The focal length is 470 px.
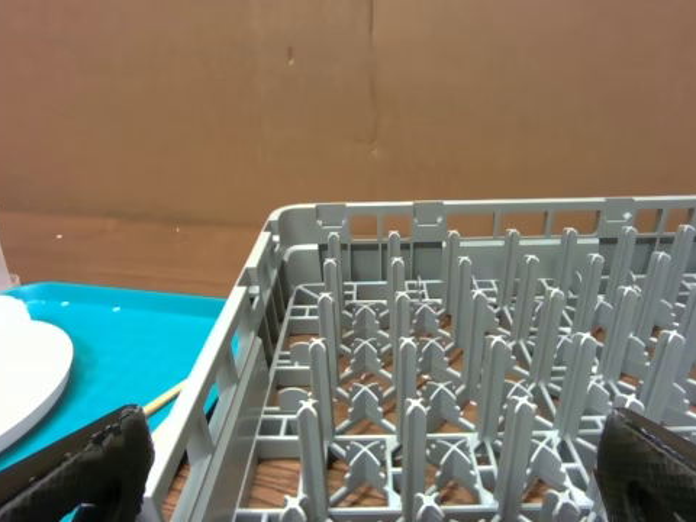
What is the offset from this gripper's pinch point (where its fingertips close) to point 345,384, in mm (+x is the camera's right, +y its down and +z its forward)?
(-6, 64, 279)

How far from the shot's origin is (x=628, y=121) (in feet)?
1.622

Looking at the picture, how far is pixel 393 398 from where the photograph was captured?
355mm

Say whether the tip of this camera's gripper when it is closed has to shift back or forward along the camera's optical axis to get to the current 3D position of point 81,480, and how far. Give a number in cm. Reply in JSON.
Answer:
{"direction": "back", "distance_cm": 1.8}

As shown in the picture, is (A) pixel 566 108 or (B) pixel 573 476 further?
(A) pixel 566 108

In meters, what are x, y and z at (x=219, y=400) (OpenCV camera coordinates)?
(-0.074, 0.081, 0.277)

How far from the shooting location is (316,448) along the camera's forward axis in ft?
0.823

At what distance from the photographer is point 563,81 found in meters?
0.497

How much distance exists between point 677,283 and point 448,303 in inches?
8.39

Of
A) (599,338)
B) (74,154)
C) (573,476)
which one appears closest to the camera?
(573,476)

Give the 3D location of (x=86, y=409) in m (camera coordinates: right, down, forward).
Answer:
(-0.196, 0.112, 0.363)

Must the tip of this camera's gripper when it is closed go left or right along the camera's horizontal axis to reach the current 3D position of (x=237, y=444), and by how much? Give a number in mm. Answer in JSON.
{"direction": "left", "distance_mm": 69}

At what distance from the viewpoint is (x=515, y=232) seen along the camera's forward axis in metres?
0.440

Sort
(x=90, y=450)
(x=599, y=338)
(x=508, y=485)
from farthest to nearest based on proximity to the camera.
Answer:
(x=599, y=338) → (x=508, y=485) → (x=90, y=450)

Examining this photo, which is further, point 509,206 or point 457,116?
point 457,116

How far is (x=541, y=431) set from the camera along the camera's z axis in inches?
12.15

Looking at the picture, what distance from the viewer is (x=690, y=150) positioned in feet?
1.602

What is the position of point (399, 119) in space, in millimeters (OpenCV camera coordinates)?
(63, -171, 566)

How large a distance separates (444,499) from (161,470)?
16.6cm

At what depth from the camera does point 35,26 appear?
65.8cm

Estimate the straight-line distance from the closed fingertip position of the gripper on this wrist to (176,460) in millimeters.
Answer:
141

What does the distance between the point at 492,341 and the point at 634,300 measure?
0.394 ft

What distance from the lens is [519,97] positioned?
1.697 ft

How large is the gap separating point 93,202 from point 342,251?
1.627 feet

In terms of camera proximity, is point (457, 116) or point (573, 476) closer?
point (573, 476)

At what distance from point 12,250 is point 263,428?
0.531 m

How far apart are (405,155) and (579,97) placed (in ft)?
0.674
